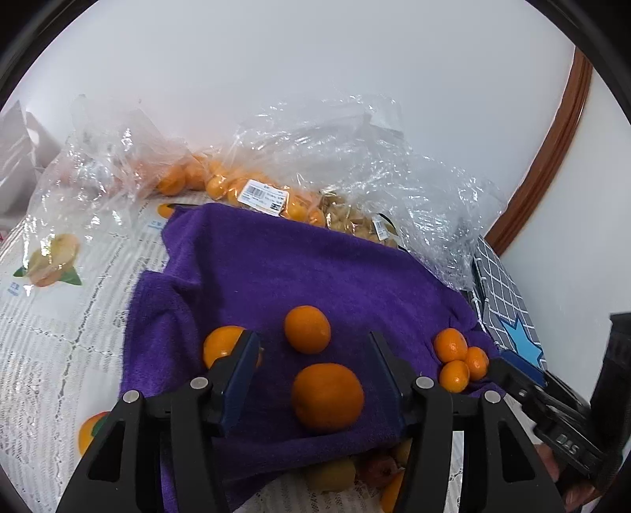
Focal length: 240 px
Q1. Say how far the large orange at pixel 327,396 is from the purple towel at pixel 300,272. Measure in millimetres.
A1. 151

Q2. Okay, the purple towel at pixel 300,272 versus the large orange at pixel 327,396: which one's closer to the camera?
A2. large orange

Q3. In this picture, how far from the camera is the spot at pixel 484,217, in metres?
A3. 0.537

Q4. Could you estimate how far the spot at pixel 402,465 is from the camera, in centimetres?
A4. 11.6

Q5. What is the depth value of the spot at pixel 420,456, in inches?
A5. 1.8

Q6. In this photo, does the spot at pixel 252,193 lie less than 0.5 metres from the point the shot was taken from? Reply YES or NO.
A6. YES

